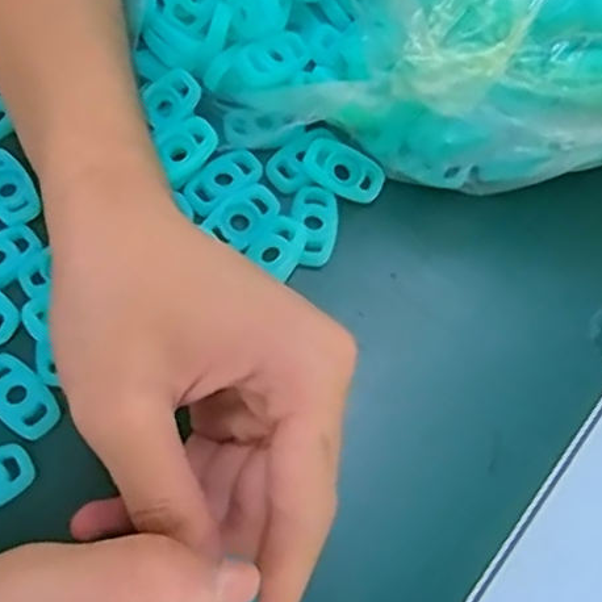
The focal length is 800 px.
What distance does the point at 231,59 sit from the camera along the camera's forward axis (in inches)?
12.12

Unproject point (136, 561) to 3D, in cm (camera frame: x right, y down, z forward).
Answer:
(-3.9, 6.2, 18.9)

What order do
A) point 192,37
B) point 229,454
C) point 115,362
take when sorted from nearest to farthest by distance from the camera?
point 115,362 < point 229,454 < point 192,37

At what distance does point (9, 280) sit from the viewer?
28.5 cm

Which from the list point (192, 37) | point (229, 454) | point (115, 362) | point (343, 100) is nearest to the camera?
point (115, 362)

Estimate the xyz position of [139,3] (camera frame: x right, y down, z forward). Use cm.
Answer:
(-6.3, -11.6, 31.1)

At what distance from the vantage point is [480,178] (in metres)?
0.311

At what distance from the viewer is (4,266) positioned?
0.287 m

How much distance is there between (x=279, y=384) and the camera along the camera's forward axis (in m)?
0.210

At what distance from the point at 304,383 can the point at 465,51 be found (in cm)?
12.2

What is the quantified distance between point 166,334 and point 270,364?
2.9cm

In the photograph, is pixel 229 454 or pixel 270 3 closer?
pixel 229 454

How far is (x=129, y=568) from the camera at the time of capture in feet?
0.617

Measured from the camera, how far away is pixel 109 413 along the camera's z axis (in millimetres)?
209

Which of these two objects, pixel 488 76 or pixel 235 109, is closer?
pixel 488 76

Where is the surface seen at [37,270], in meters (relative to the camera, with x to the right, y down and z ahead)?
(-0.095, -0.011, 0.287)

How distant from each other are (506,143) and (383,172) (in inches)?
1.89

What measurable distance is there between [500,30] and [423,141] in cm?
4.9

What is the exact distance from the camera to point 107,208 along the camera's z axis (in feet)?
0.742

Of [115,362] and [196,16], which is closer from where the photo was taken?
[115,362]

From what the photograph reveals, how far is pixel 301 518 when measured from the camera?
209 mm

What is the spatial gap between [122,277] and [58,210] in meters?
0.031
